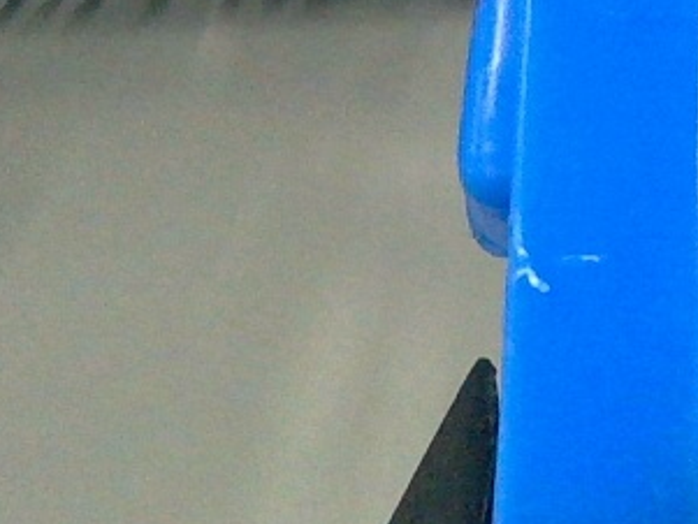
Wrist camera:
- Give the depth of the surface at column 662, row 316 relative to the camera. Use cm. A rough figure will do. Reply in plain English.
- The depth of the surface at column 662, row 316 is 6 centimetres.
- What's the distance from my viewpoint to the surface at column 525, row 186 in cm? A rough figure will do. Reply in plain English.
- From the viewpoint of this photo, the surface at column 525, row 186 is 7 centimetres away.
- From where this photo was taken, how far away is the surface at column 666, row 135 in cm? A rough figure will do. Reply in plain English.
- In this image, the depth of the surface at column 666, row 135 is roughly 7 centimetres.
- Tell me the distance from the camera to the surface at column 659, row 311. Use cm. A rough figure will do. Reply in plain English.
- Looking through the camera, the surface at column 659, row 311 is about 6 centimetres away.
